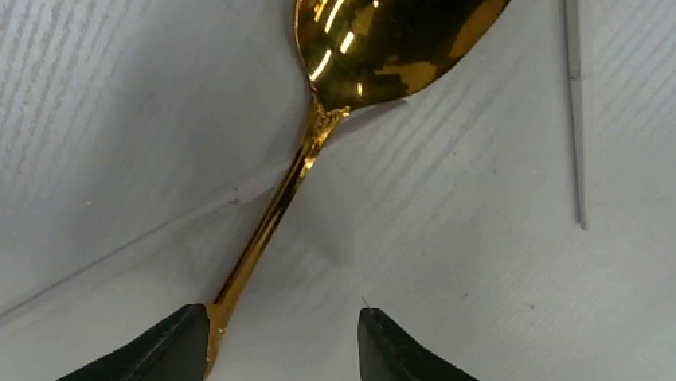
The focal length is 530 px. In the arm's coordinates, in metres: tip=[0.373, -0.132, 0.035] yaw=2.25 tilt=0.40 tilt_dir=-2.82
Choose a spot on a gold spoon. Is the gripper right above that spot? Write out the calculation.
Gold spoon: pixel (394, 0)
Spot straight below the gripper: (276, 290)
Gap right in the picture ~ 0.026 m
Gap up in the picture ~ 0.081 m
Picture right, in the arm's axes = (cos(yaw), sin(yaw)) = (cos(2.25), sin(2.25)) = (-0.628, 0.778)
Picture up, in the arm's axes = (-sin(yaw), cos(yaw)) = (-0.778, -0.628)
Move = gap right * picture right + gap up * picture up = 0.026 * (-0.628, 0.778) + 0.081 * (-0.778, -0.628) = (-0.079, -0.031) m
New position = tip + move = (0.373, -0.132) + (-0.079, -0.031) = (0.294, -0.163) m
Length of the move = sqrt((-0.079)**2 + (-0.031)**2) = 0.085 m
Lined up (within 0.02 m)? 0.085 >= 0.02, so no
